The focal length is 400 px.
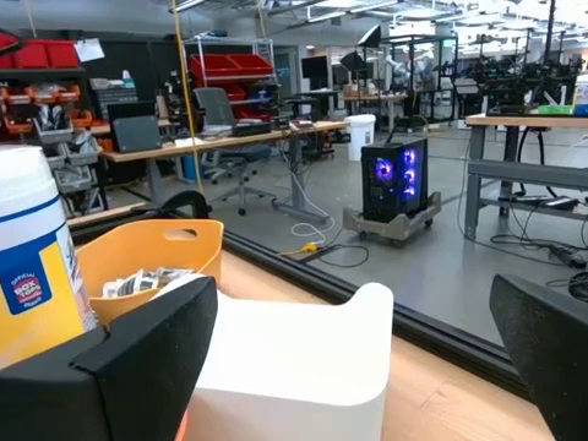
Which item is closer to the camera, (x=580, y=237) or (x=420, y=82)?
(x=580, y=237)

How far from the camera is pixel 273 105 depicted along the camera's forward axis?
351.4 cm

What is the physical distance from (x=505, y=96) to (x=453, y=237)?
3.218 feet

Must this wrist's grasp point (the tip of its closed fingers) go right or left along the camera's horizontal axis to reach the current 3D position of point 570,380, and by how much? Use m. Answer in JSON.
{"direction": "right", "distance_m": 0.038}

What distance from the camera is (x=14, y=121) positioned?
248.2 cm

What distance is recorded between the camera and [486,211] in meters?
3.149

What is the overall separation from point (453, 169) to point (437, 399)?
4.131m

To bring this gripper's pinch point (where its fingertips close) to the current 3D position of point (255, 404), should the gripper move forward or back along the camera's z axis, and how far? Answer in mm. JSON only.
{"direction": "forward", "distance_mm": 135}

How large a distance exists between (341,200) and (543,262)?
1.805 m

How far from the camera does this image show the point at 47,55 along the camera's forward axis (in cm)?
242.8

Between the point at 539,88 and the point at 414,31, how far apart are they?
10.233 feet

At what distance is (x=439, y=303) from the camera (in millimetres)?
2020

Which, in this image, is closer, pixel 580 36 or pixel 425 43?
pixel 580 36

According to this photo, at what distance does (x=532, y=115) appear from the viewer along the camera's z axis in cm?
159.7

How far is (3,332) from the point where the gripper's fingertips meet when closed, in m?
0.188

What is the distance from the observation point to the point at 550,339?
0.262 ft

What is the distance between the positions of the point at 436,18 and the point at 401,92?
0.958 metres

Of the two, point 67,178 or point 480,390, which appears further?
point 67,178

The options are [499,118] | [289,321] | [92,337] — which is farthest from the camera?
[499,118]

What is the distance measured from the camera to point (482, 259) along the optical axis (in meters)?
2.414

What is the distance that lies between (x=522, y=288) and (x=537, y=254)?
2.753 metres

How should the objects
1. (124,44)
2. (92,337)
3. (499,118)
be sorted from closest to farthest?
(92,337), (499,118), (124,44)

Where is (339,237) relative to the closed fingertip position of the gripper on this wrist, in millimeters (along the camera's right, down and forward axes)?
(331, 106, 2861)

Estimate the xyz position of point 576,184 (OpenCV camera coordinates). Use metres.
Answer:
(1.273, -0.163, 1.712)

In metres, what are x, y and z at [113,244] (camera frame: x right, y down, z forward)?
(-0.216, 0.029, 0.486)

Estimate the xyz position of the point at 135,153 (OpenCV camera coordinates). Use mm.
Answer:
(-917, -387, 2347)

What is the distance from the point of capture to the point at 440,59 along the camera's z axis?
15.854ft
